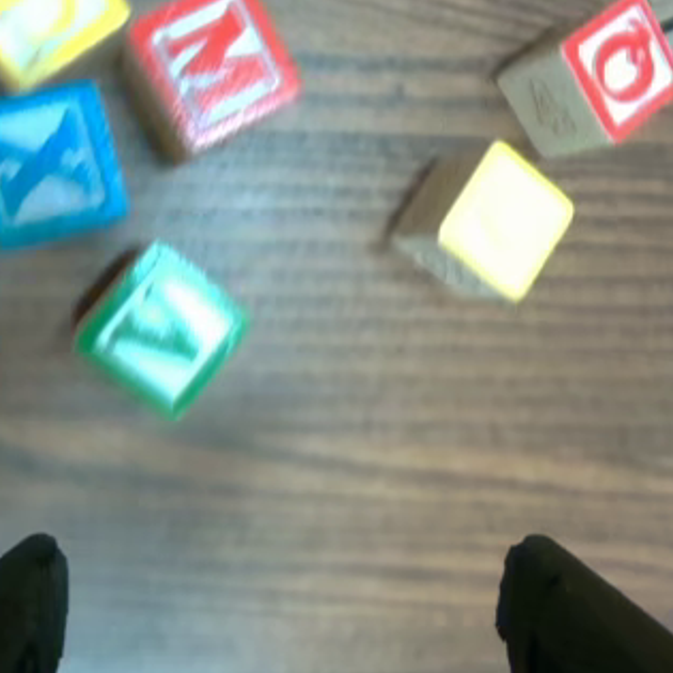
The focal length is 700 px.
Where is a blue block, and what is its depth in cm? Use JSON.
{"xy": [35, 142], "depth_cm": 14.5}
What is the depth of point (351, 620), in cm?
20.8
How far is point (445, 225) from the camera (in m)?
0.172
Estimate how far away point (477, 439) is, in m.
0.214
